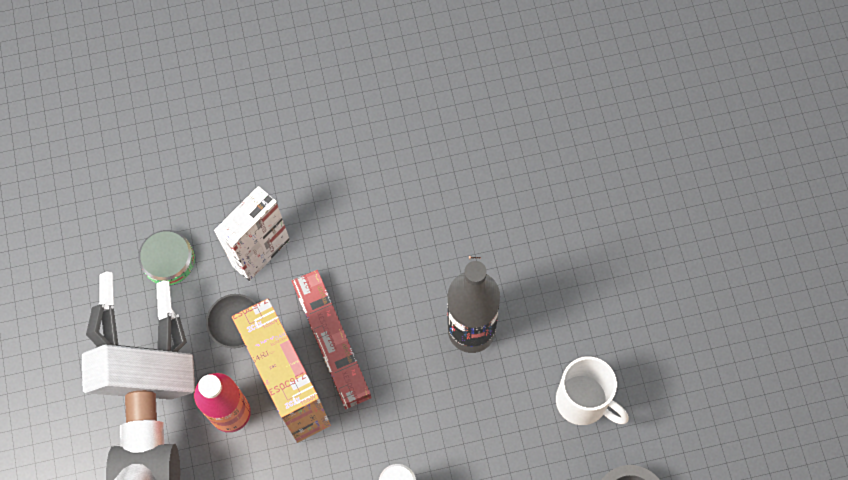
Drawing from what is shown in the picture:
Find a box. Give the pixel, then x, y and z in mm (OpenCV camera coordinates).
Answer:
(281, 370), at (-201, 184, 1816)

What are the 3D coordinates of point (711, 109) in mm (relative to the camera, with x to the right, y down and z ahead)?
(480, -218, 2155)

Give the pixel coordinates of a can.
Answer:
[166,257]

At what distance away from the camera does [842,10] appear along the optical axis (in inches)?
87.07

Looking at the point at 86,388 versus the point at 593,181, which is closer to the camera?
the point at 86,388

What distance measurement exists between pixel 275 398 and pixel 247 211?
11.57 inches

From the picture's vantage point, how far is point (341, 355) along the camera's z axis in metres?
1.99

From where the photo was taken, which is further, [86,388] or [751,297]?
[751,297]

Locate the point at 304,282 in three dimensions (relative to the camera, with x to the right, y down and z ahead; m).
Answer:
(-0.188, 0.067, 2.029)

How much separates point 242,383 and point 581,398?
528 mm

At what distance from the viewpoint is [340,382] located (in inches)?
77.75

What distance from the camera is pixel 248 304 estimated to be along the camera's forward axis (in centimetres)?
204.4

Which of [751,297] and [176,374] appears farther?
[751,297]

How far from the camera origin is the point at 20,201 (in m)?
2.12

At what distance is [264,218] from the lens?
1.93 m

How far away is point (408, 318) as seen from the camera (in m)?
2.04

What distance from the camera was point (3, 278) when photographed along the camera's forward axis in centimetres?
207.9

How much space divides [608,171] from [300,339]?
0.57 metres

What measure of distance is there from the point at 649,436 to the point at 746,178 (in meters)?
0.46
